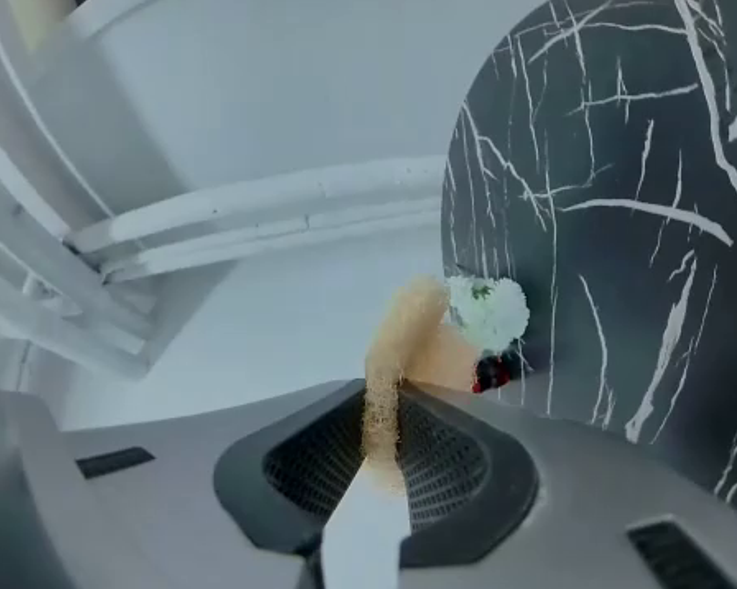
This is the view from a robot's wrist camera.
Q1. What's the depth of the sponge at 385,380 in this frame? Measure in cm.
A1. approximately 10.8 centimeters

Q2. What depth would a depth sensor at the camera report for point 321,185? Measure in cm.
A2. approximately 59.7 centimeters

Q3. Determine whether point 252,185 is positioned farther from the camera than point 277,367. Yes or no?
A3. no

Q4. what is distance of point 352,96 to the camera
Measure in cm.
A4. approximately 55.5 centimeters

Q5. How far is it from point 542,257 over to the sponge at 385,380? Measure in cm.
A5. approximately 29.4 centimeters

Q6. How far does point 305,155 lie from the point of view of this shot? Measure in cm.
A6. approximately 69.5 centimeters

